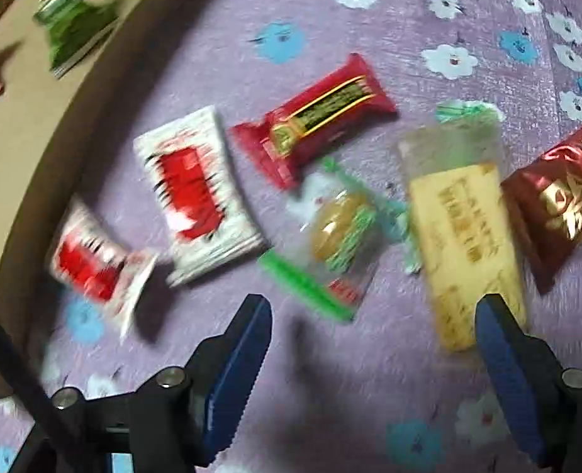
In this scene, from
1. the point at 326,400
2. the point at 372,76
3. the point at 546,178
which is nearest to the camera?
the point at 546,178

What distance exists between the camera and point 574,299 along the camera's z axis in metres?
0.126

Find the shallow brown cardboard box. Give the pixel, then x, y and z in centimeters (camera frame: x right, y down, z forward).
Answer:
(80, 143), at (-10.1, -4.0, 16.0)

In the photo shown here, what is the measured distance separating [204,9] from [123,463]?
230 mm

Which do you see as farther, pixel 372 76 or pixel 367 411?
pixel 372 76

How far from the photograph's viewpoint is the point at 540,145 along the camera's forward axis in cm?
14.3

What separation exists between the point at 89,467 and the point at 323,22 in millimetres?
202

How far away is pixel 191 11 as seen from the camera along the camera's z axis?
0.625ft

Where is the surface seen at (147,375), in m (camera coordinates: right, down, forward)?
(-0.060, 0.056, 0.143)

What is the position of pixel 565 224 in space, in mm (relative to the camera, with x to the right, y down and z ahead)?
(93, -2, 108)

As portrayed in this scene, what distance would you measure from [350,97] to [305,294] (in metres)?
0.077

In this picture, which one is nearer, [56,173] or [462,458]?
[462,458]

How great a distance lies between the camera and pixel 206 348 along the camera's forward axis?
0.095 m

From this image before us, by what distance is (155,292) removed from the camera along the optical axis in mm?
152

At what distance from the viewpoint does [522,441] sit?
63 mm

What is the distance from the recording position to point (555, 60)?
0.151 meters

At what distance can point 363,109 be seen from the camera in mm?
146
